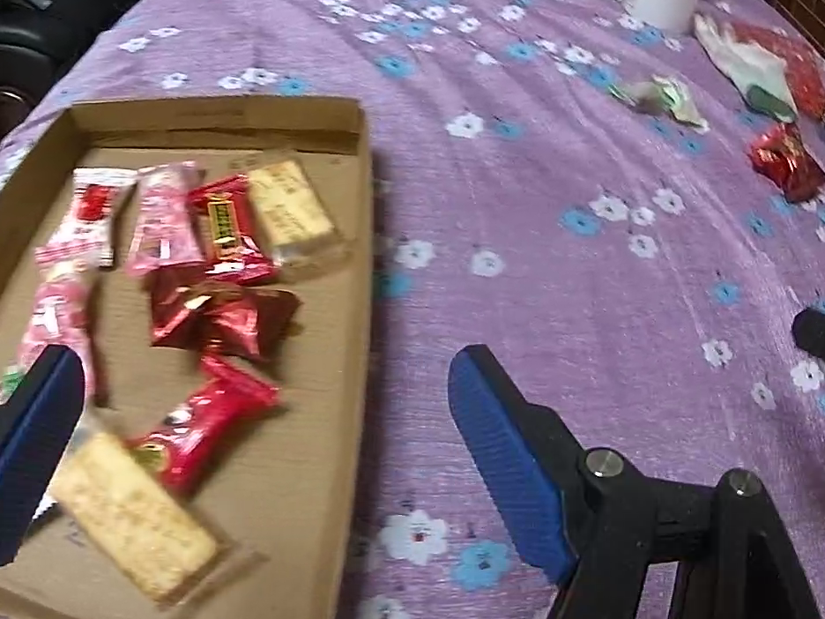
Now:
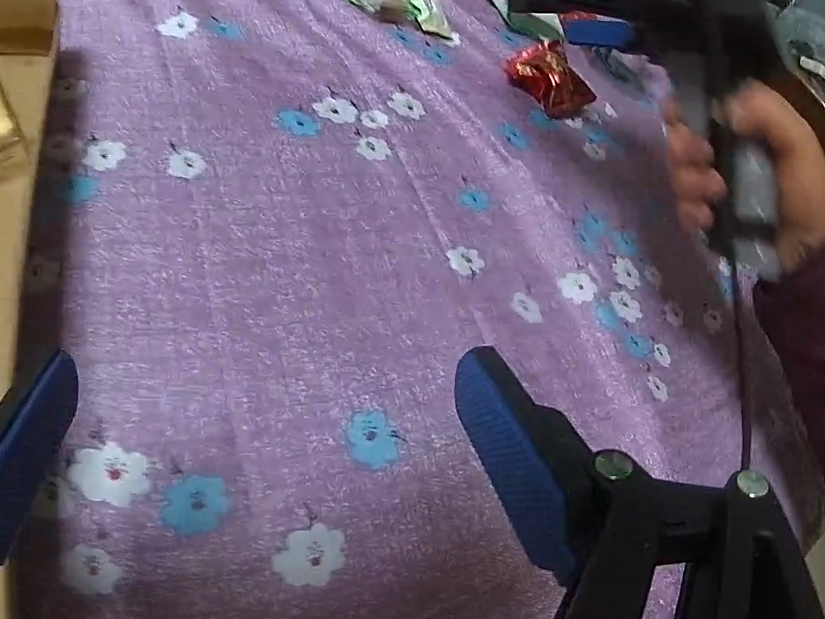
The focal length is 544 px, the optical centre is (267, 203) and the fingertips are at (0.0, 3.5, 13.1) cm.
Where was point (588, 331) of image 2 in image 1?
[812, 417]
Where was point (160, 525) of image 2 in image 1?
[450, 580]
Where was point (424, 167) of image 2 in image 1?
[685, 262]
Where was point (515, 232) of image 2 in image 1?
[759, 323]
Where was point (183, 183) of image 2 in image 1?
[486, 281]
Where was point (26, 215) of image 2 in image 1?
[353, 309]
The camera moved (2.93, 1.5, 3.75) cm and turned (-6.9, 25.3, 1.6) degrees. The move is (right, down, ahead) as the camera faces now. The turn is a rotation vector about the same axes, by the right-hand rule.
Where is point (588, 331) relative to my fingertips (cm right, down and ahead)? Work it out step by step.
In image 1: (812, 417)
Lens distortion: too large to triangulate
Depth by eye ≈ 24.3 cm
Right of the camera ≈ 16.8 cm
Down from the camera ≈ 6.7 cm
Offset = (right, down, depth) - fingertips = (16.8, 6.7, 24.3) - (0.0, 3.5, 13.1) = (16.8, 3.2, 11.2) cm
Between the fingers? no
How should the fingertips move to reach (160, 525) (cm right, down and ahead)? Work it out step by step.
In image 1: (450, 580)
Lens distortion: too large to triangulate
Depth by eye ≈ 15.3 cm
Right of the camera ≈ -3.5 cm
Down from the camera ≈ 10.5 cm
Offset = (right, down, depth) - fingertips = (-3.5, 10.5, 15.3) - (0.0, 3.5, 13.1) = (-3.5, 7.0, 2.2) cm
Between the fingers? no
